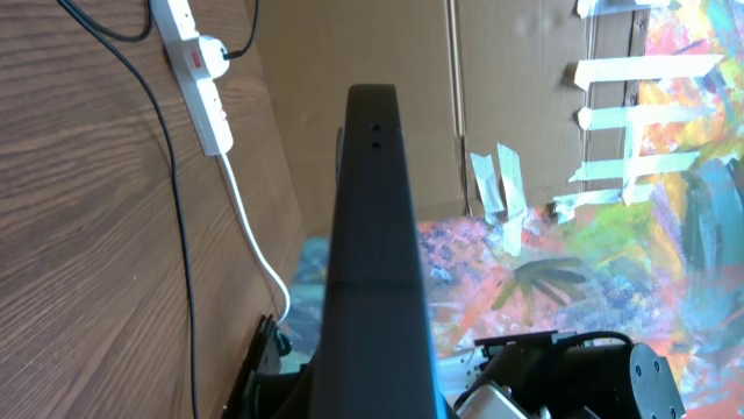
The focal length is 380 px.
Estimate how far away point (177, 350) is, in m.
0.401
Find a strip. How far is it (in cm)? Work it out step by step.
Position in the image: (649, 68)
Edge pixels: (575, 76), (717, 62)
Span in pixels = √((717 - 575)² + (76 - 62)²) = 143 px
Actual span ≈ 33.2 cm
Depth = focal length × actual span / span in pixels = 380 × 33.2 / 143 = 88.2 cm
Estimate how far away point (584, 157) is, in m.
0.954
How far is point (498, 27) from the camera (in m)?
0.825
